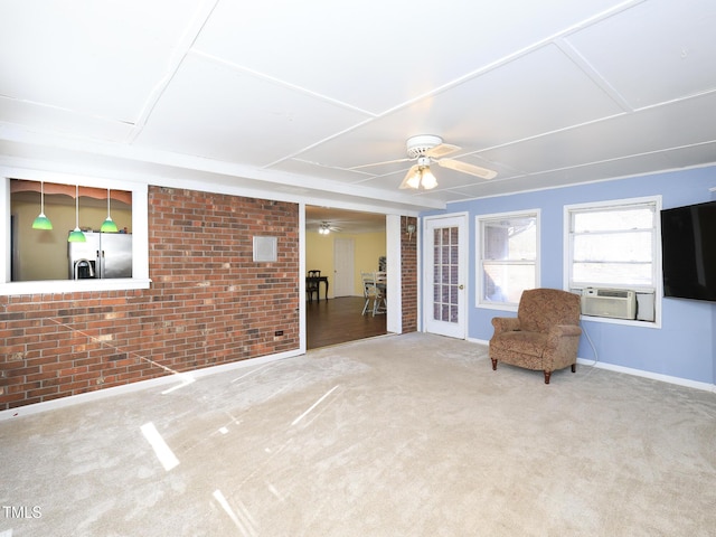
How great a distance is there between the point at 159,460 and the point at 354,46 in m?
2.61

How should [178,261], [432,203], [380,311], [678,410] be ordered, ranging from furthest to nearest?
[380,311], [432,203], [178,261], [678,410]

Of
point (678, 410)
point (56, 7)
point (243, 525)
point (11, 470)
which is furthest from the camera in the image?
point (678, 410)

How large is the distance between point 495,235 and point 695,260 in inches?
92.1

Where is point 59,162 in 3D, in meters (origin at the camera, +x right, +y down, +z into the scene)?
(-2.51, -0.89, 3.08)

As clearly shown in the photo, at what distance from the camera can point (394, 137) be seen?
271 centimetres

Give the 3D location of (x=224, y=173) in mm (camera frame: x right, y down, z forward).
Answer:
(-1290, -912, 3525)

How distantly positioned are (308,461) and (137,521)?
0.92 m

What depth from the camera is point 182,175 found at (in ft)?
11.7

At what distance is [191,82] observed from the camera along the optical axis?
1.89 m

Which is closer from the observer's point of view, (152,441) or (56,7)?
(56,7)

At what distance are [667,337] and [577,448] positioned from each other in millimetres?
2230

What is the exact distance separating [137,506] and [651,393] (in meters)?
4.21

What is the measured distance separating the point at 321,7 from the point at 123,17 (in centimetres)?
77

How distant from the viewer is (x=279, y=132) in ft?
8.66

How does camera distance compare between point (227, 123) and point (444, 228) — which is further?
point (444, 228)

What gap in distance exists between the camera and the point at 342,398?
10.8 feet

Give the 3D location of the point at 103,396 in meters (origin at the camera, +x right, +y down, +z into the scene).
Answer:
(-2.34, 1.18, 3.36)

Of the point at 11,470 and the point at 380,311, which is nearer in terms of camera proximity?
the point at 11,470

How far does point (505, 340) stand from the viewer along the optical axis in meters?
4.00

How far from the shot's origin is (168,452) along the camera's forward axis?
7.88 feet

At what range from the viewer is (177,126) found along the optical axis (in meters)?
2.54

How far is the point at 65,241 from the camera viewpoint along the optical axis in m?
5.60
